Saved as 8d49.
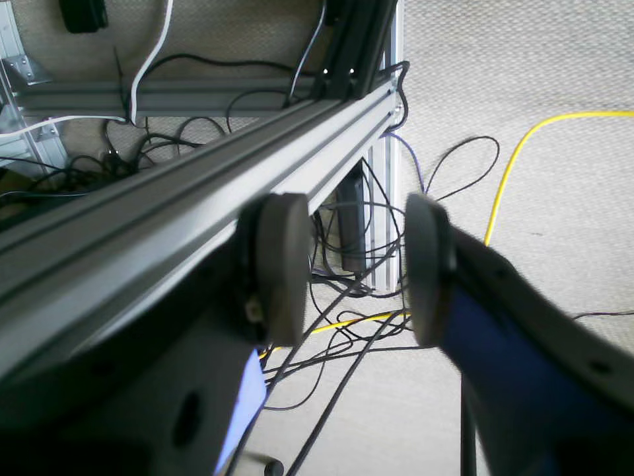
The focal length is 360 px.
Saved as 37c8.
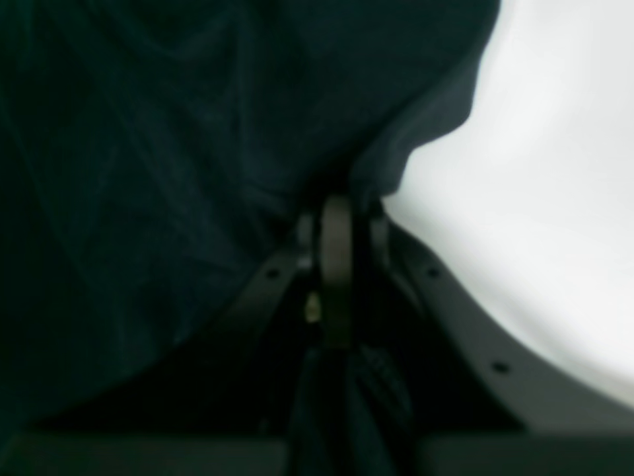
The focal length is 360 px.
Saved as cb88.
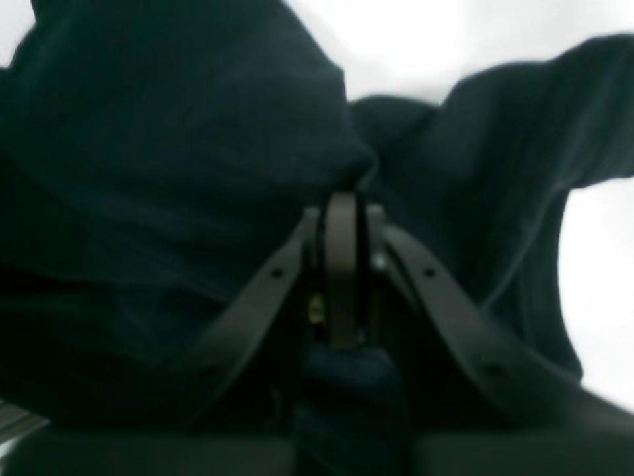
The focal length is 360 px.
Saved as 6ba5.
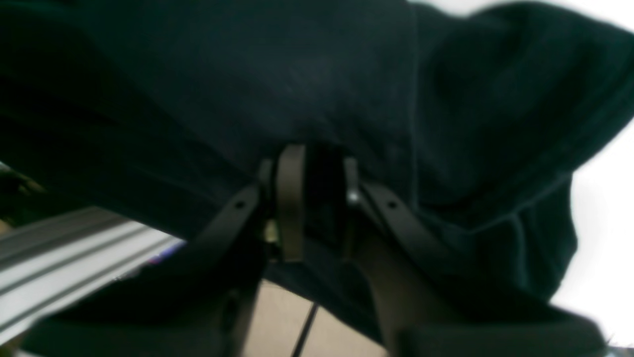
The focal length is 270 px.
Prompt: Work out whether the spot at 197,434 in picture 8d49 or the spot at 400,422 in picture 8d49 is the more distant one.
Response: spot at 400,422 in picture 8d49

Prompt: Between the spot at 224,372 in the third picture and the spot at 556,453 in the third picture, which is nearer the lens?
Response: spot at 556,453 in the third picture

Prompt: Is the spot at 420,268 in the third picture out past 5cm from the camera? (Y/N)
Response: Y.

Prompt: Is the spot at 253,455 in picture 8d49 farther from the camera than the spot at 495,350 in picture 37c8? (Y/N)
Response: Y.

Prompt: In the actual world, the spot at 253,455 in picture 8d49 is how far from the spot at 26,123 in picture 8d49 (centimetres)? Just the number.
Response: 121.0

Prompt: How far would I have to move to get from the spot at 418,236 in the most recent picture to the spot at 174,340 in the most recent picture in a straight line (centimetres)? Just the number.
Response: 5.6

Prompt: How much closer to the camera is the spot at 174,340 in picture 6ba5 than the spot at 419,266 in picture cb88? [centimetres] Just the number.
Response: 4.3

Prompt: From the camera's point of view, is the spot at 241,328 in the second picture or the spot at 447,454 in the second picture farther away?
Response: spot at 241,328 in the second picture

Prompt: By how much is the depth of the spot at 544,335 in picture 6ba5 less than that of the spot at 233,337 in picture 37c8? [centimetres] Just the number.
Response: 2.8

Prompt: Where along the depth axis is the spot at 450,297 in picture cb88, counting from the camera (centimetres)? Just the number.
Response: 7.2

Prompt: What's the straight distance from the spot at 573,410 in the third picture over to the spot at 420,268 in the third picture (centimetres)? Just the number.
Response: 4.1

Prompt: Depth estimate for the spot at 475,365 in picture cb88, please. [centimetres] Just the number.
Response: 5.6

